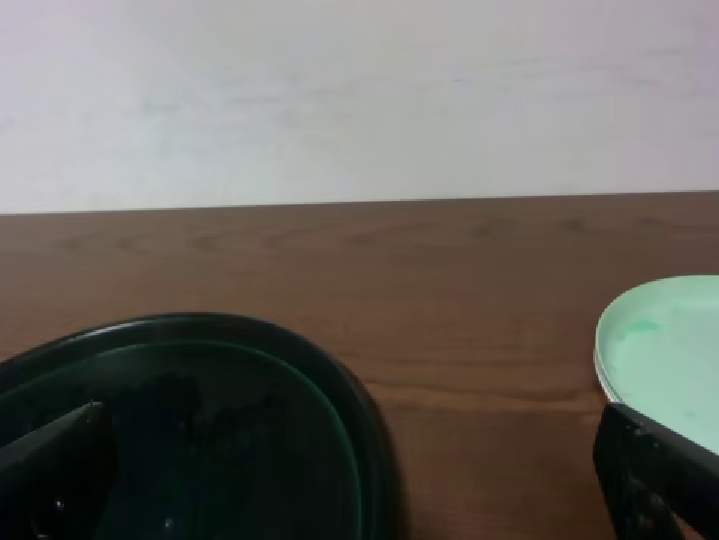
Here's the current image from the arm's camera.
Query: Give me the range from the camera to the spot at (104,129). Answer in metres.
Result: roughly 0.644 metres
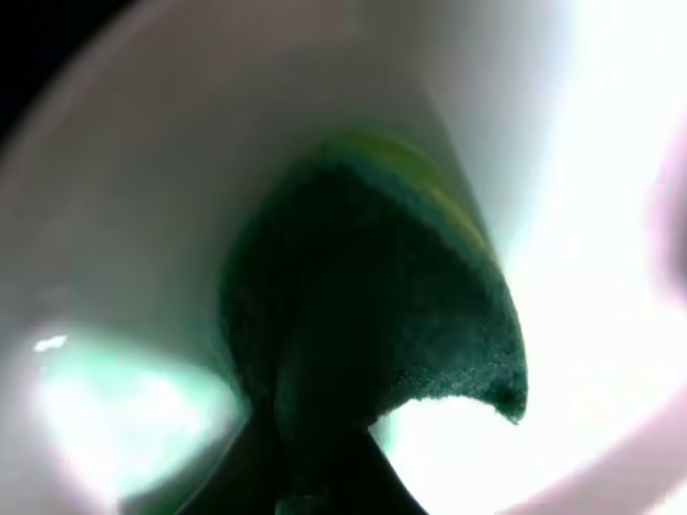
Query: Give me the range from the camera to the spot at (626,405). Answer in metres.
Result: roughly 0.140 metres
